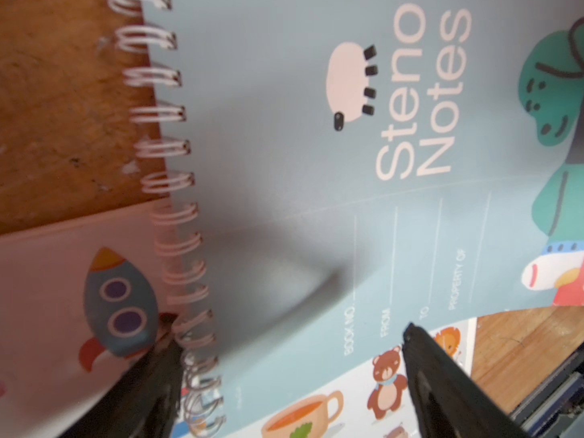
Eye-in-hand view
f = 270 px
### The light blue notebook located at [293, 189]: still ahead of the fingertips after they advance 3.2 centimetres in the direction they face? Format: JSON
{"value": false}

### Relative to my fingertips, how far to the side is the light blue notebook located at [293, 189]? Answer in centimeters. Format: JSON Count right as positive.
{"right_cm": 0.3}

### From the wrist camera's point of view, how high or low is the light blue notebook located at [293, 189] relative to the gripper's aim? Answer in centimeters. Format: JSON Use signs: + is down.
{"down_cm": -4.7}

